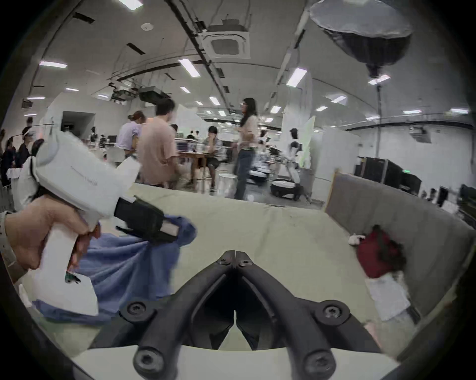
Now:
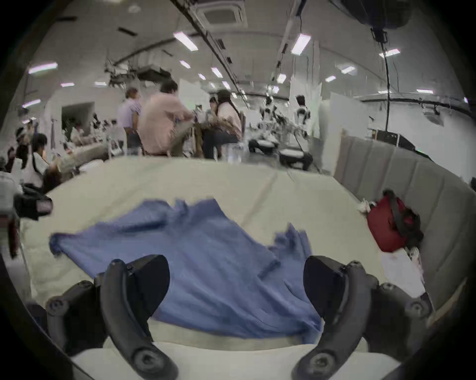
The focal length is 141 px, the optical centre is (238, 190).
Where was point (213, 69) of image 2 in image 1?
[211, 98]
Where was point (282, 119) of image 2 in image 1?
[275, 151]
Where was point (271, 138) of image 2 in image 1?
[263, 169]
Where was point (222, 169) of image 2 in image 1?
[223, 207]
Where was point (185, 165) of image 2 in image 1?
[185, 200]
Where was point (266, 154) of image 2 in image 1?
[257, 183]
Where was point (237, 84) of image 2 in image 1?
[232, 113]
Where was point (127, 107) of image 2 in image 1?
[128, 130]
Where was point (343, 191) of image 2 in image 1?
[335, 225]
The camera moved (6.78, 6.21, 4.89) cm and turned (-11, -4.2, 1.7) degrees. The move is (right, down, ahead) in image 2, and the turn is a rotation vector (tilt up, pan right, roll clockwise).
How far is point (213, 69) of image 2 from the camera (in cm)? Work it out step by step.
In image 1: (211, 98)
Lens distortion: too large to triangulate
Estimated depth ≈ 526.3 cm
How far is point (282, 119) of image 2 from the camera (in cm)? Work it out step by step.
In image 1: (275, 151)
Lens distortion: too large to triangulate
Estimated depth ≈ 241.8 cm
